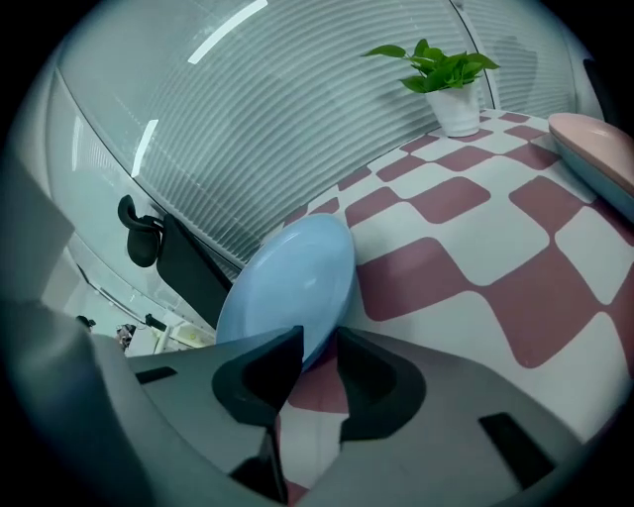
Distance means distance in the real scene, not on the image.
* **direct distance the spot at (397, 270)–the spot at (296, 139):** 0.377 m.
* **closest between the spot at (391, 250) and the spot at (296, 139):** The spot at (391, 250).
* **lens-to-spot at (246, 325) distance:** 0.203 m.
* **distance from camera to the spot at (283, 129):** 0.299 m.
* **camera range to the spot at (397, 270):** 0.128 m.
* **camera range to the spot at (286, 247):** 0.233 m.
